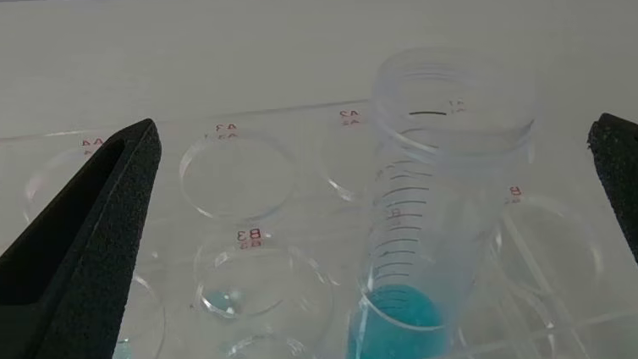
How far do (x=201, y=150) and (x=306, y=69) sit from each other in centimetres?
7.5

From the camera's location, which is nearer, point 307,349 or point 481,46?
point 307,349

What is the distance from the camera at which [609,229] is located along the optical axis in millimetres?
242

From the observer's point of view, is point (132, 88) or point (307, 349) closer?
point (307, 349)

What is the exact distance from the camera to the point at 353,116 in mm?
268

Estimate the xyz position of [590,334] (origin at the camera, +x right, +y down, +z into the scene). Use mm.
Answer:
(105, 60, 210)

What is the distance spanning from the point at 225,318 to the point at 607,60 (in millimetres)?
270

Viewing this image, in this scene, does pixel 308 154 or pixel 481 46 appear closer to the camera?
pixel 308 154

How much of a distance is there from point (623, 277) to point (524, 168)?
0.063 meters

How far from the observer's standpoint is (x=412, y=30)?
12.49 inches

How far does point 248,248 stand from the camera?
0.216 metres

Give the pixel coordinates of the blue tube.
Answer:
[426, 250]

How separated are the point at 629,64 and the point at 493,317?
0.205 meters

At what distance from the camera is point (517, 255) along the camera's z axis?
0.746 ft

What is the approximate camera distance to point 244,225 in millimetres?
222

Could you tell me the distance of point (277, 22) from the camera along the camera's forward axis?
306mm

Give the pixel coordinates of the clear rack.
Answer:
[239,257]

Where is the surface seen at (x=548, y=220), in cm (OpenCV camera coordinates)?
(10.3, 1.8, 24.1)

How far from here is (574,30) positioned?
337 millimetres
